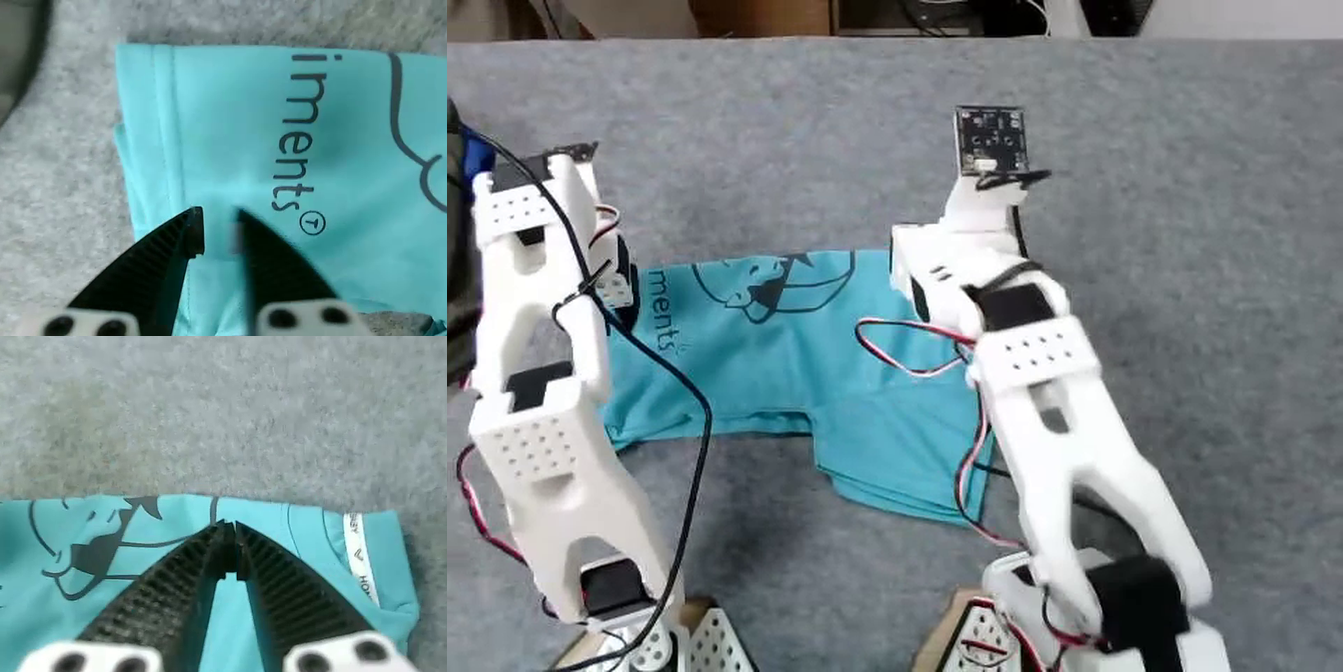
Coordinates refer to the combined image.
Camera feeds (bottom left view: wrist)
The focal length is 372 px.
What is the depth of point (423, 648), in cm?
18.9
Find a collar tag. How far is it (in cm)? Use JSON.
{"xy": [359, 553], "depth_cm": 20.8}
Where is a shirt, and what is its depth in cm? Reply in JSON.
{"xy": [316, 543], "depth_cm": 21.4}
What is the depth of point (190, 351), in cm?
28.6
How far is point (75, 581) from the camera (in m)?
0.250
